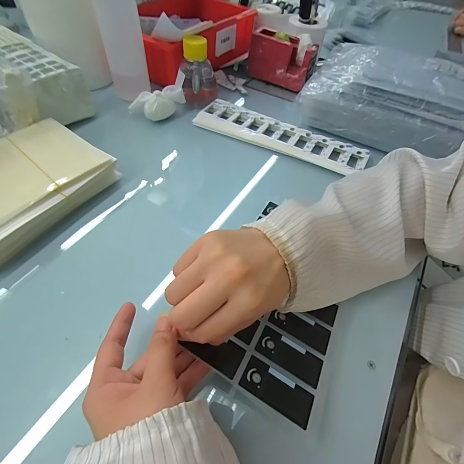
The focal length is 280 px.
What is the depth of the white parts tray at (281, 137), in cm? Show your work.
Opposite edges: (201, 110), (365, 165)
Real size ≈ 29.1 cm
Size in the image = √((365 - 201)² + (165 - 110)²) = 173 px
Depth = focal length · real size / size in the image = 280 · 29.1 / 173 = 47.1 cm
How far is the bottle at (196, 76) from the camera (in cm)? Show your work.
Opposite edges: (188, 35), (204, 106)
Real size ≈ 12.9 cm
Size in the image = √((204 - 188)² + (106 - 35)²) = 73 px
Depth = focal length · real size / size in the image = 280 · 12.9 / 73 = 49.5 cm
